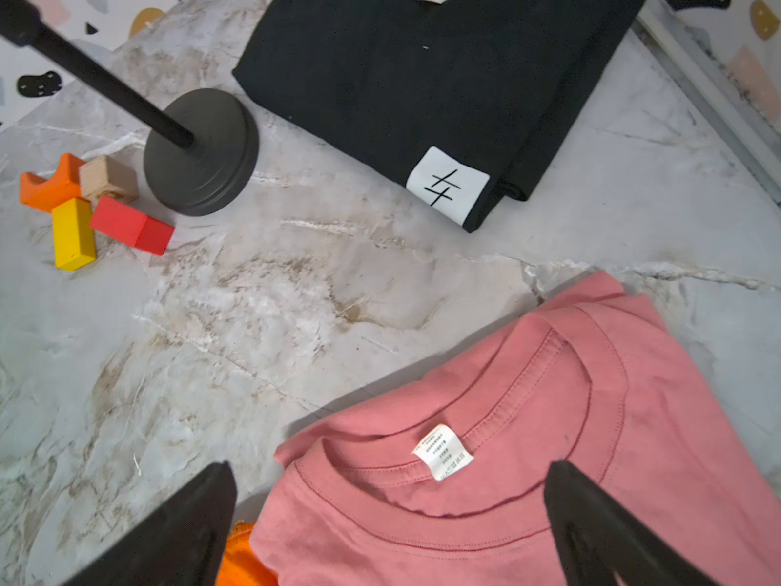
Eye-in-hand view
Q: Starting from the current fingertip position, how should the arm move in the gripper frame to reach the orange block at (45, 194)? No need to be exact.
A: 0.33 m to the left, then 0.03 m up, then 0.25 m forward
Q: Starting from the current fingertip position, how should the arm move in the gripper frame to reach the red block at (130, 226)? No need to be exact.
A: 0.22 m to the left, then 0.01 m up, then 0.21 m forward
Q: How far to go forward till I'm level with the cloth at (582, 385)? No need to be exact.
A: 0.09 m
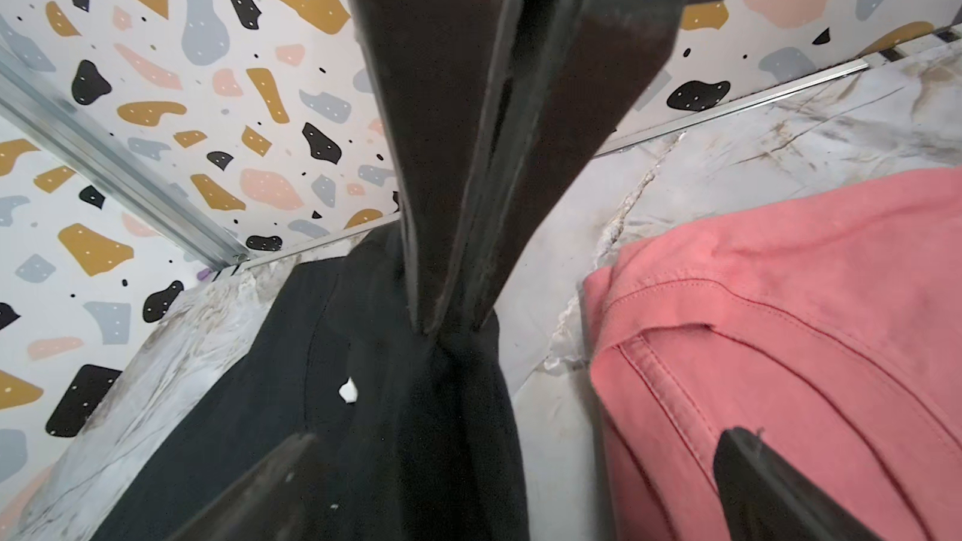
Q: How far to go forward till I'm level with the dusty pink t-shirt at (877, 322)? No need to be exact.
A: 0.05 m
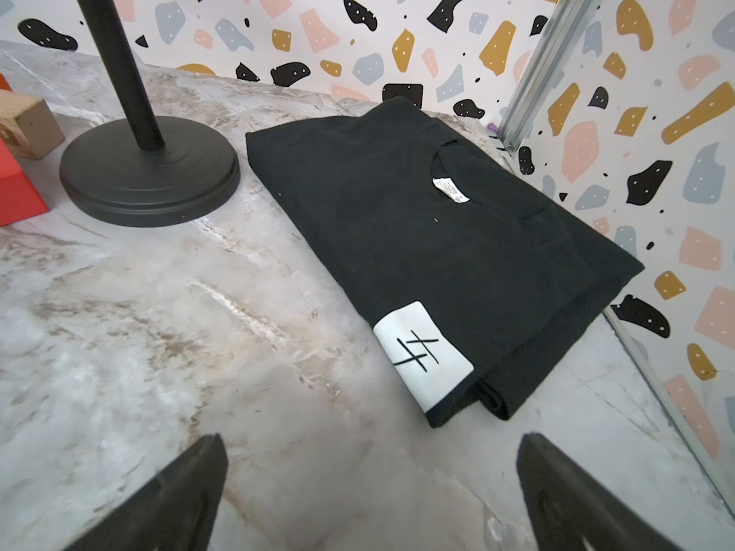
Q: How far to go forward till I'm level with the black t-shirt at (479, 278)? No need to be exact.
A: 0.13 m
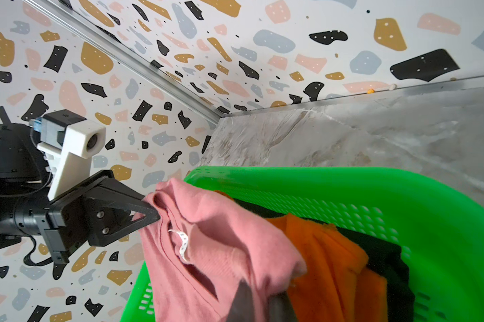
Q: How far to go forward till I'm level with the orange t-shirt at (340, 292)? No need to be exact.
A: 0.03 m
